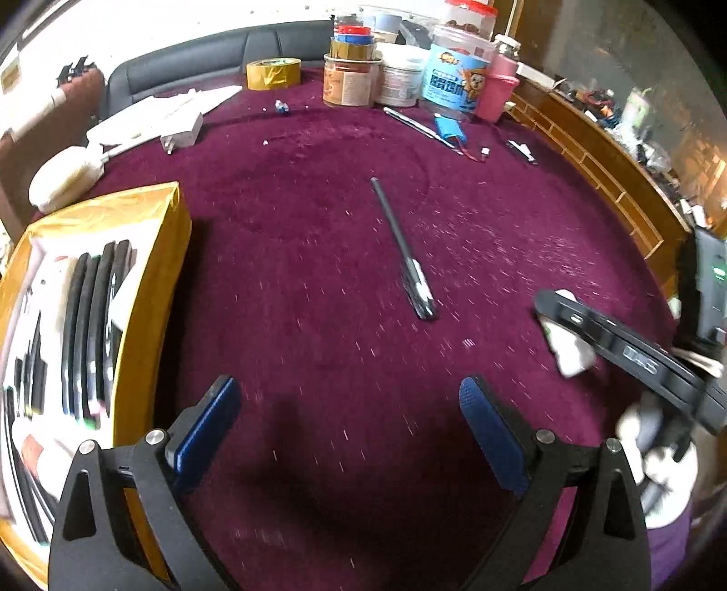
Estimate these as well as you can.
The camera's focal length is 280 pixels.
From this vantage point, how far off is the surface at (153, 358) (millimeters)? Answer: 130
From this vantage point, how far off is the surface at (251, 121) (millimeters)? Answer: 313
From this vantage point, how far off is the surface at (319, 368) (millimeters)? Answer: 155
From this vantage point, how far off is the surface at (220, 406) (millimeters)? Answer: 89
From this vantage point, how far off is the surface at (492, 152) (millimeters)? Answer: 331
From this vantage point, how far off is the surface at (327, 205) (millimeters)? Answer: 227
